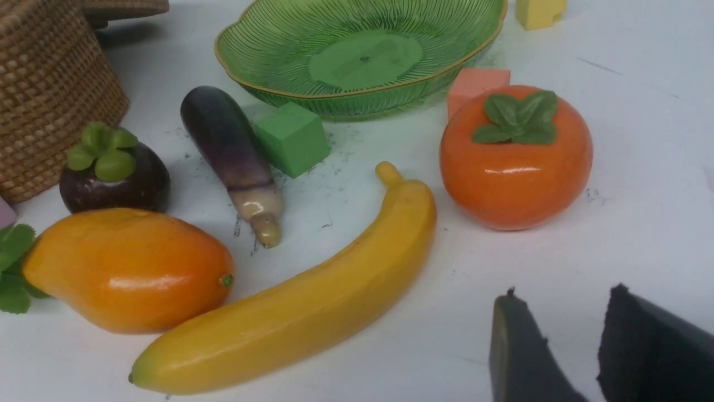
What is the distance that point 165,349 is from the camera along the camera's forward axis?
225mm

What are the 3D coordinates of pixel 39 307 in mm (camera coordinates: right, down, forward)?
(-199, 59, 307)

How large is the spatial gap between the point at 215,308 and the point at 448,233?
138mm

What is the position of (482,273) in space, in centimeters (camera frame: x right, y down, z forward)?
(6.3, 3.5, 27.6)

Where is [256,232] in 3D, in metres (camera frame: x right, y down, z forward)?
(-0.069, 0.014, 0.312)

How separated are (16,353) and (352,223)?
204mm

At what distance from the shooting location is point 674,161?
1.035 ft

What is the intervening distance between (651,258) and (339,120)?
0.24m

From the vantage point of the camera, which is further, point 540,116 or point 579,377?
point 540,116

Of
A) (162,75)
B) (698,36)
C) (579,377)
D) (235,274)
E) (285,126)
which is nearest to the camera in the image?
(579,377)

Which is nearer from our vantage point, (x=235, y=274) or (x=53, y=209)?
(x=235, y=274)

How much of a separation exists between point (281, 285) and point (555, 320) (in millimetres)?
135

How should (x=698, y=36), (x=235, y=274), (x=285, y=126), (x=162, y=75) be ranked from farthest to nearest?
(x=162, y=75) > (x=698, y=36) > (x=285, y=126) > (x=235, y=274)

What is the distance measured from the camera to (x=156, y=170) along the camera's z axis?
332mm

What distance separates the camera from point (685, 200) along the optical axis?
11.49 inches

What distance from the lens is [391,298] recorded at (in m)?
0.25

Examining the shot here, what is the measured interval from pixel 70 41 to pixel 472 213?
33.6 centimetres

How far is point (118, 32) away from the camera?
62.0cm

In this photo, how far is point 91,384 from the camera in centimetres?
26.2

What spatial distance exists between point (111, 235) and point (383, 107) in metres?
0.21

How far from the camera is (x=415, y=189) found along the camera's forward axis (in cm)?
28.6

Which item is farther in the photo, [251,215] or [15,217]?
[15,217]

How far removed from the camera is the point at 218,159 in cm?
33.5
